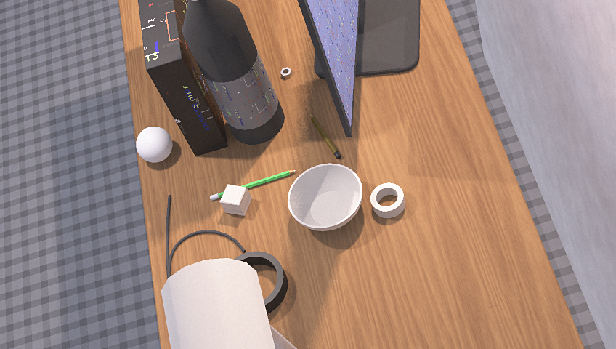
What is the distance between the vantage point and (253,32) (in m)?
1.751

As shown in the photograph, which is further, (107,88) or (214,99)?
(107,88)

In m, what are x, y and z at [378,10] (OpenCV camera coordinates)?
(0.116, -0.269, 1.696)

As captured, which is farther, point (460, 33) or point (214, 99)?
point (460, 33)

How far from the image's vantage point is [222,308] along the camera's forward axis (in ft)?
2.897

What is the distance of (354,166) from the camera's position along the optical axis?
1.543 m

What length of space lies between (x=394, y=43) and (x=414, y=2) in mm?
90

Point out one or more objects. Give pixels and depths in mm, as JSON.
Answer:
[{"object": "block", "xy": [235, 200], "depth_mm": 1521}]

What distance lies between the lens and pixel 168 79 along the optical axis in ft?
4.854

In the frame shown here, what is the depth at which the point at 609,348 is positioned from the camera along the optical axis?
2064 millimetres

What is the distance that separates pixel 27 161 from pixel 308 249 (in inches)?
60.22

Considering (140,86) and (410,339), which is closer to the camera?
(410,339)

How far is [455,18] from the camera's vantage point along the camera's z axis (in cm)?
271.9

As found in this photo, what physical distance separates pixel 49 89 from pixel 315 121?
5.052ft

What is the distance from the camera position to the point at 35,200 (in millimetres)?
2717

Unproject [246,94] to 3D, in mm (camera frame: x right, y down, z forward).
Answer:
(-90, -117, 1518)

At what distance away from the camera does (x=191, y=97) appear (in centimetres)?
151.9

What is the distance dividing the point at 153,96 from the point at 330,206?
0.403 m
